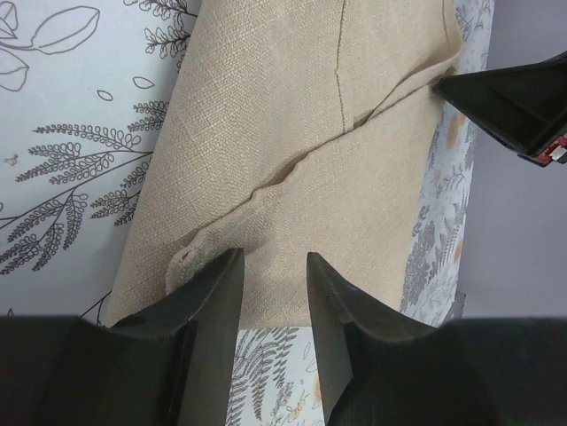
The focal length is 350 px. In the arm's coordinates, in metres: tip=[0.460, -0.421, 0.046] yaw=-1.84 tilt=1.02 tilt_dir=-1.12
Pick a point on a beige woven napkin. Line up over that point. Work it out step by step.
Beige woven napkin: pixel (292, 148)
Going straight down, the gripper lands at: (255, 252)
Error right in the image ~ 0.025 m
Error up in the image ~ 0.044 m
Image right, in the arm's axes = (cos(yaw), sin(yaw)) = (cos(-1.84), sin(-1.84)) = (-0.266, -0.964)
Image up, in the arm's axes = (-sin(yaw), cos(yaw)) = (0.964, -0.266)
Move = error right * image right + error up * image up = 0.025 * (-0.266, -0.964) + 0.044 * (0.964, -0.266) = (0.036, -0.036) m
Target = tip + move = (0.460, -0.421) + (0.036, -0.036) = (0.496, -0.457) m
Length of the move = sqrt(0.036**2 + (-0.036)**2) = 0.051 m
Lined up already (within 0.02 m)? 0.051 >= 0.02, so no
